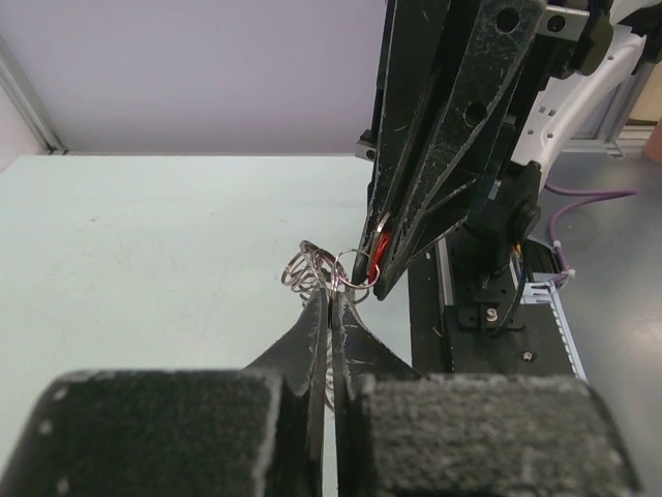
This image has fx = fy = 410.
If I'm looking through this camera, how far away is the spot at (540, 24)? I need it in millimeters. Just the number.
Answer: 155
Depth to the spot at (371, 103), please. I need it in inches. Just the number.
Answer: 27.2
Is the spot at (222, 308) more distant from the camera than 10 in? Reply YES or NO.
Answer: YES
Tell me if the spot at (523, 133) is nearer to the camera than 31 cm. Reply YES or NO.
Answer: NO
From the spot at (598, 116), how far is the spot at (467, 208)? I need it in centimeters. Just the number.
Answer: 61.9
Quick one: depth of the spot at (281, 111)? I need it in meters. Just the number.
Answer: 0.718
